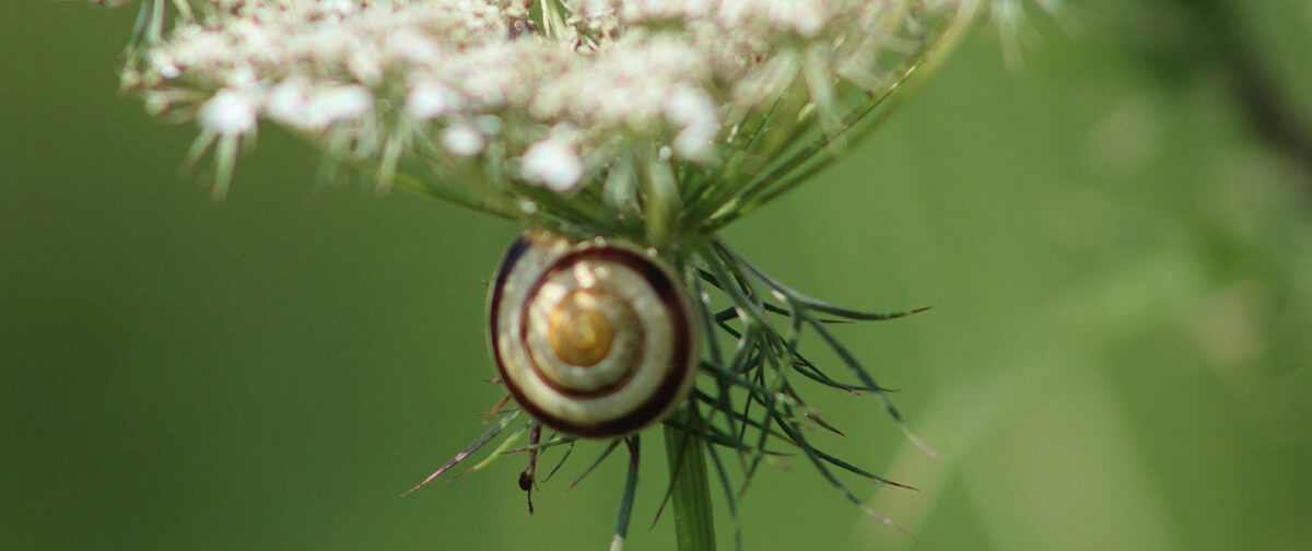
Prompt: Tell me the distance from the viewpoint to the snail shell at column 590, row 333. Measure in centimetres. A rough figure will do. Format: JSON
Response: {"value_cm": 14}

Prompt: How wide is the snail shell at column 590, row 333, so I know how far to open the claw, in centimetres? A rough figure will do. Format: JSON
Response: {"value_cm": 2}

